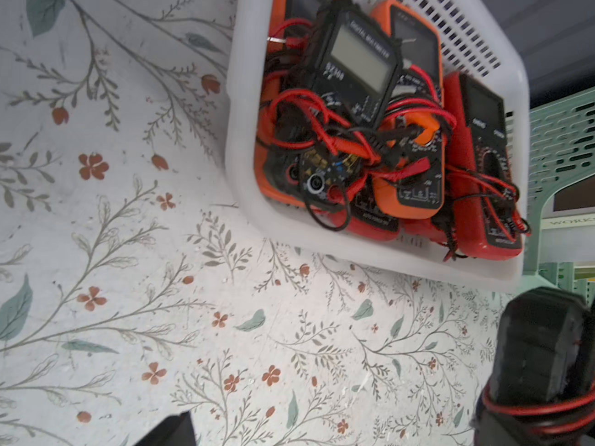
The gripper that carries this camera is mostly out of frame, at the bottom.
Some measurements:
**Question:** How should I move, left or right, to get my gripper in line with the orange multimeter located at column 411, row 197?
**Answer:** right

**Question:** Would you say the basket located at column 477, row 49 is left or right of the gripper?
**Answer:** right

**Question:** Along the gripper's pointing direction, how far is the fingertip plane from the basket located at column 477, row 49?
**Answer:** 340 millimetres

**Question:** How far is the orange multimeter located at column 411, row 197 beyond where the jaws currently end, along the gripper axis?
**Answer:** 199 millimetres

